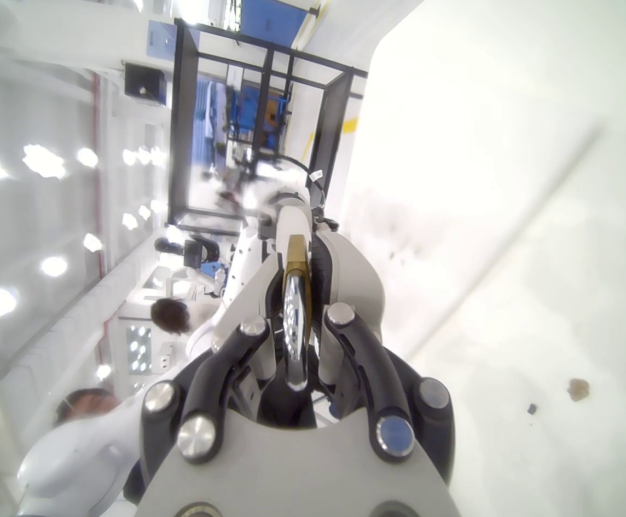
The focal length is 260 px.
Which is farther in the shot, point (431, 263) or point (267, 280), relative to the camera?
point (431, 263)

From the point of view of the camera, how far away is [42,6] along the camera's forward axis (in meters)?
2.177

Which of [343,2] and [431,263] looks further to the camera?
[343,2]

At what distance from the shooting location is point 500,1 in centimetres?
21.5

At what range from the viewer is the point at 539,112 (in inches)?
7.27

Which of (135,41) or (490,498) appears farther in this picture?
(135,41)

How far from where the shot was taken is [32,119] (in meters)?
2.656

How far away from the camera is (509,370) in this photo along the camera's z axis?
0.192 metres

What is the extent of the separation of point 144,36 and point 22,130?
1730 mm

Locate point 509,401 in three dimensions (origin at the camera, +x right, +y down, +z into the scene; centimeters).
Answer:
(14.3, 10.4, 18.8)

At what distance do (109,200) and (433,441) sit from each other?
5.311m

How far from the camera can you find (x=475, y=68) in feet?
0.790

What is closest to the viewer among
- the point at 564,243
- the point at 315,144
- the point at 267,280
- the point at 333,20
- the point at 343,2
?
the point at 267,280

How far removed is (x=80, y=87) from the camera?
126.44 inches

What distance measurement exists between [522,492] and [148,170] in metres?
5.850

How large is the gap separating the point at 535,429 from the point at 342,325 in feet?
0.612

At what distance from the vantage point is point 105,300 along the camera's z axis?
411.9cm

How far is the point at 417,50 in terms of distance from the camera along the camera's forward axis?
0.328 metres

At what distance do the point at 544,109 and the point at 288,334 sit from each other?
236 mm

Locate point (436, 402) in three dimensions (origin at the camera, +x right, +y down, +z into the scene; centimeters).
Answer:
(3.3, 3.9, 7.0)

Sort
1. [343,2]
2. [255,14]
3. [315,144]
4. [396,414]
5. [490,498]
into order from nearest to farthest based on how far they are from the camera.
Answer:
[396,414], [490,498], [315,144], [343,2], [255,14]

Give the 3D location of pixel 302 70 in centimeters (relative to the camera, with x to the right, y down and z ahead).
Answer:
(-13.4, -219.7, 300.3)

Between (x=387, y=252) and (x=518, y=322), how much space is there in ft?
0.598
